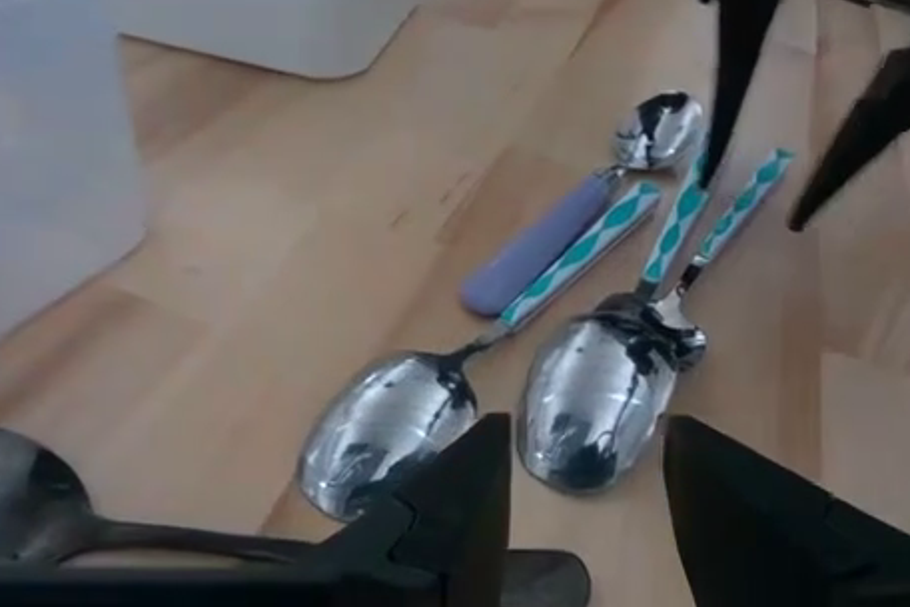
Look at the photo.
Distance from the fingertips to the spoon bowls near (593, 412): 2.8 inches.
